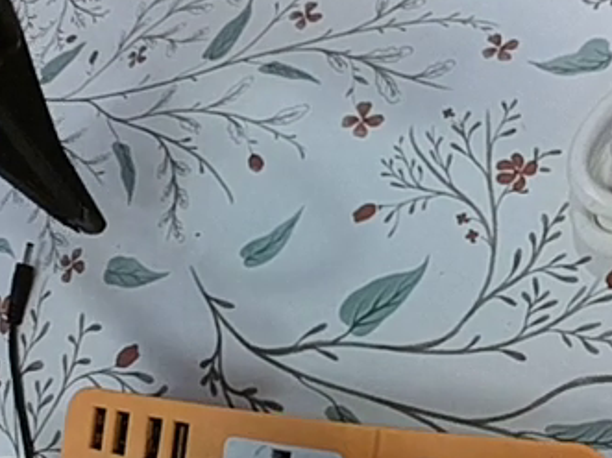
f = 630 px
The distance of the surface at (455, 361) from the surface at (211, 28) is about 7.2 inches.
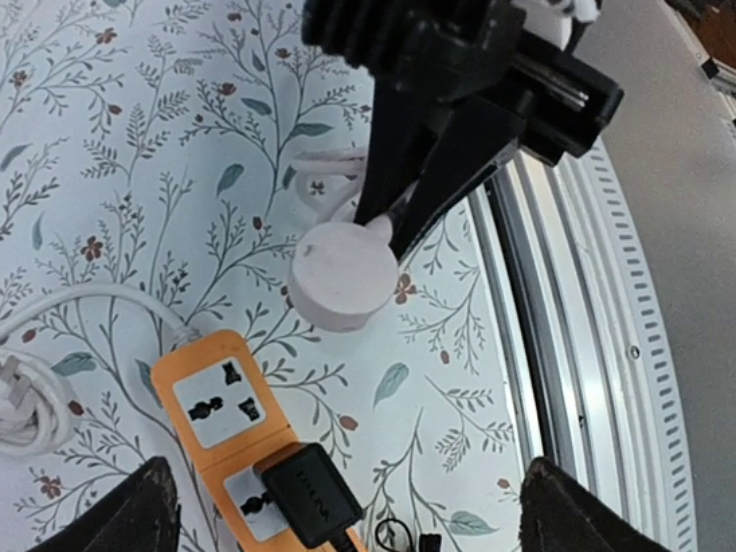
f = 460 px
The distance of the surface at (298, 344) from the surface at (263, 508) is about 3.6 inches.
